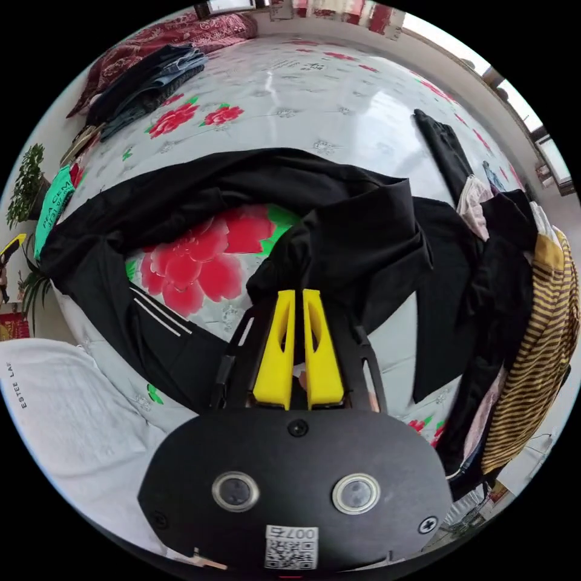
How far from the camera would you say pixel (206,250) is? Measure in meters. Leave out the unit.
0.198
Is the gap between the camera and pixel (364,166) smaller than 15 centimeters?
No
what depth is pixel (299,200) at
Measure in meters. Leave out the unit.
0.184
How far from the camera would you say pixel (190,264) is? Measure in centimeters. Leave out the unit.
19.7
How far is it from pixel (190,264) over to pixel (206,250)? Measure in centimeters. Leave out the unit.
2.9
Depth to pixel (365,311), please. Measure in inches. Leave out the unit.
7.3
